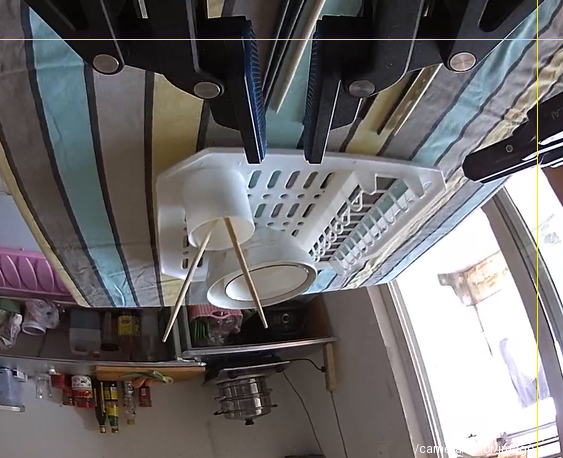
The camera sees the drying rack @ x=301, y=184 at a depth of 15.2 inches.
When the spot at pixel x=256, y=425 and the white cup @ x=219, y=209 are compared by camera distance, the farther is the spot at pixel x=256, y=425.
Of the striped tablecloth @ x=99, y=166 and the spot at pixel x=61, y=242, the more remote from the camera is the spot at pixel x=61, y=242.
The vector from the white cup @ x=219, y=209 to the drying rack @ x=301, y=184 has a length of 4.9 inches.
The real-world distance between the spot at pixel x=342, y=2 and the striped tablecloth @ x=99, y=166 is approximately 10.6 inches.
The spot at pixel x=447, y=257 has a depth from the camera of 117.5 inches.
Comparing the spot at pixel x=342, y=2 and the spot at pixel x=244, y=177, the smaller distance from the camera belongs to the spot at pixel x=342, y=2.
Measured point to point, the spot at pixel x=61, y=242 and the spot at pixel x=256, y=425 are 61.6 inches apart.
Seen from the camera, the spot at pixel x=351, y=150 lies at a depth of 14.2 inches.
